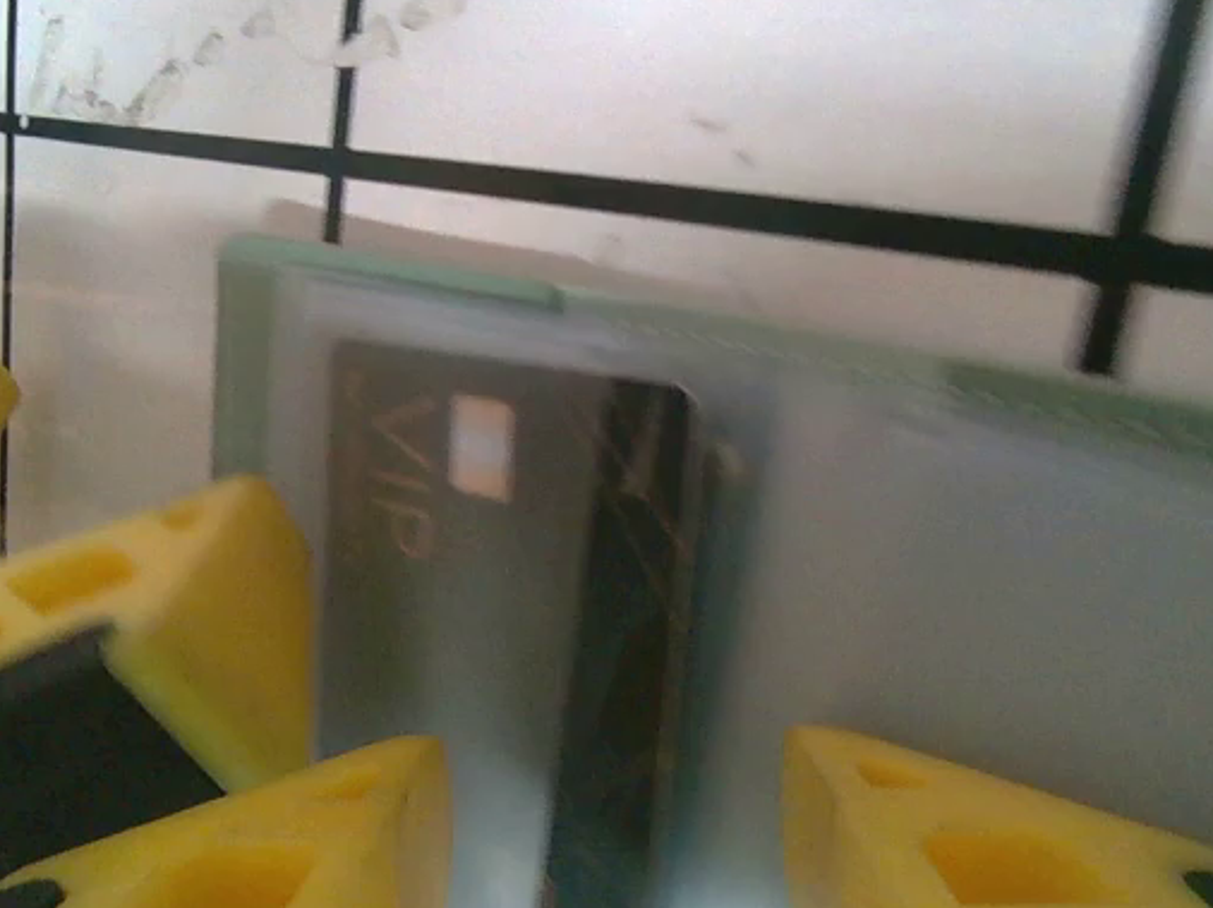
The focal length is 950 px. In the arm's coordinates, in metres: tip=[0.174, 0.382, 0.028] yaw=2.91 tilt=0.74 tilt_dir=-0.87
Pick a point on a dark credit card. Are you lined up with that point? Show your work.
Dark credit card: at (509, 554)
Spot straight below the gripper: (666, 751)
Offset right in the image ≈ -0.019 m
Offset up in the image ≈ 0.020 m
Image right, in the arm's axes = (cos(yaw), sin(yaw)) = (cos(2.91), sin(2.91)) = (-0.973, 0.230)
Image up, in the arm's axes = (-sin(yaw), cos(yaw)) = (-0.230, -0.973)
Move = offset right · image right + offset up · image up = -0.019 · (-0.973, 0.230) + 0.020 · (-0.230, -0.973) = (0.014, -0.024) m
New position = tip + move = (0.174, 0.382) + (0.014, -0.024) = (0.188, 0.358) m
Length of the move = √(0.014² + (-0.024)²) = 0.028 m
Lined up (within 0.02 m)? 0.028 ≥ 0.02, so no
